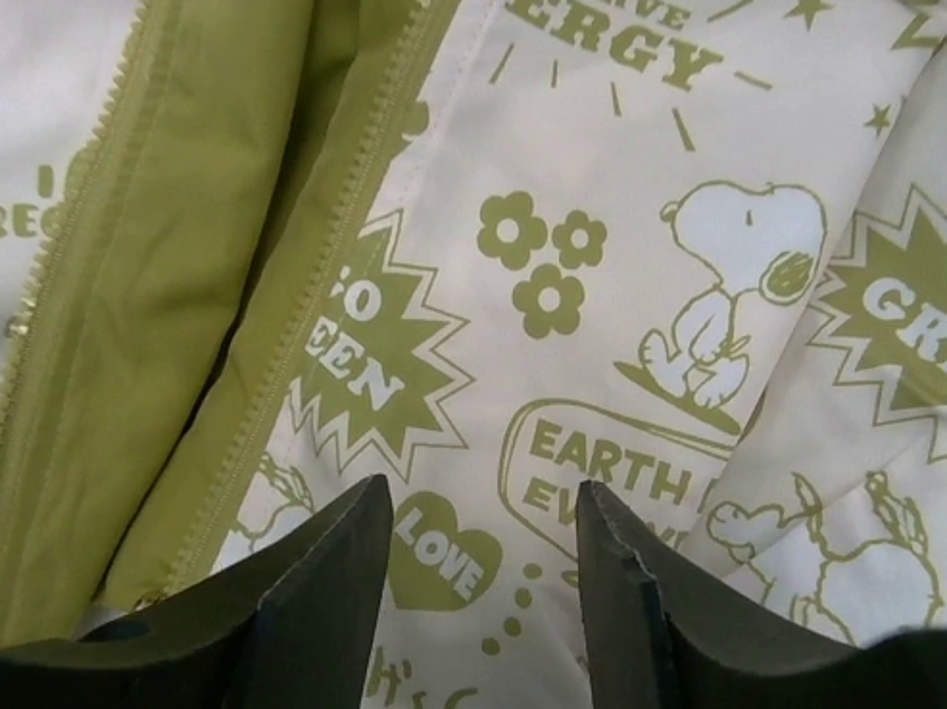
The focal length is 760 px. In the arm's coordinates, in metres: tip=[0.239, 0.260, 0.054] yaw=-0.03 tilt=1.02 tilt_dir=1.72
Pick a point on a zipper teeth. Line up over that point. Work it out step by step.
Zipper teeth: at (79, 175)
Going straight down, the gripper lands at: (515, 500)
Offset right in the picture ≈ -0.103 m
Offset up in the picture ≈ 0.077 m
Picture right, in the arm's axes = (cos(yaw), sin(yaw)) = (cos(-0.03), sin(-0.03)) = (1.000, -0.030)
Picture up, in the arm's axes = (-sin(yaw), cos(yaw)) = (0.030, 1.000)
Move = offset right * picture right + offset up * picture up = -0.103 * (1.000, -0.030) + 0.077 * (0.030, 1.000) = (-0.101, 0.080) m
New position = tip + move = (0.239, 0.260) + (-0.101, 0.080) = (0.138, 0.340) m
Length of the move = sqrt((-0.101)^2 + 0.080^2) = 0.129 m
Already lined up (within 0.02 m)? 0.129 >= 0.02, so no
